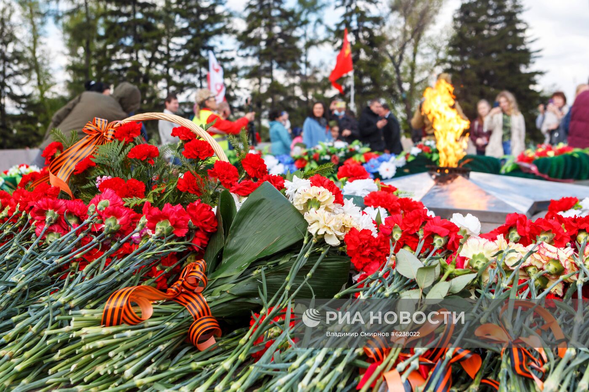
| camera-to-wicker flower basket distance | 1227 mm |
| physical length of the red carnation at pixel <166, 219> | 73 mm |
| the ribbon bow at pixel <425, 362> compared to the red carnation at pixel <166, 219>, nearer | the ribbon bow |
